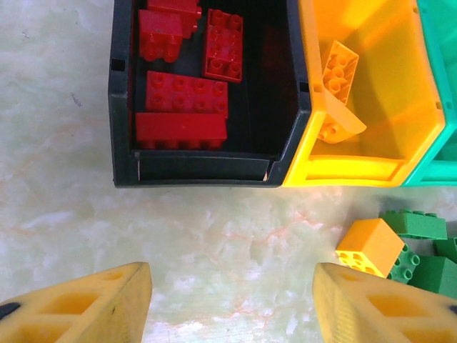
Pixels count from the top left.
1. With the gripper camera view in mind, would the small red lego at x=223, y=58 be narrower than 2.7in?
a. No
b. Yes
b
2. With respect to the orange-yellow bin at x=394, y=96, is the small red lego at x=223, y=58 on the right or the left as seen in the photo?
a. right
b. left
b
